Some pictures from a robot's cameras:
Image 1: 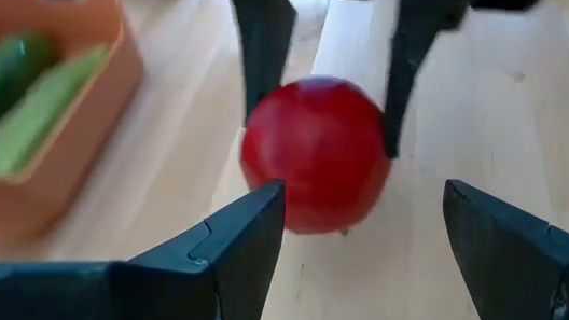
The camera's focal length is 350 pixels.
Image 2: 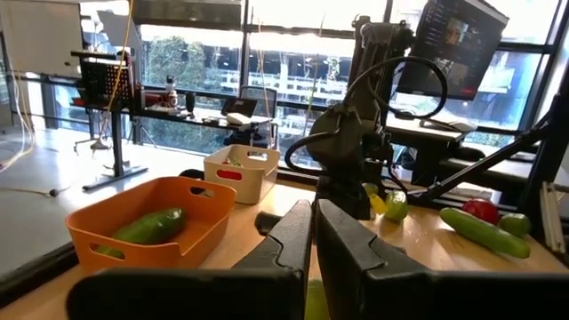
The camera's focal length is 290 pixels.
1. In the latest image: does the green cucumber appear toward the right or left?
right
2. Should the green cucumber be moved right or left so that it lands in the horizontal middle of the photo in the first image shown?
right
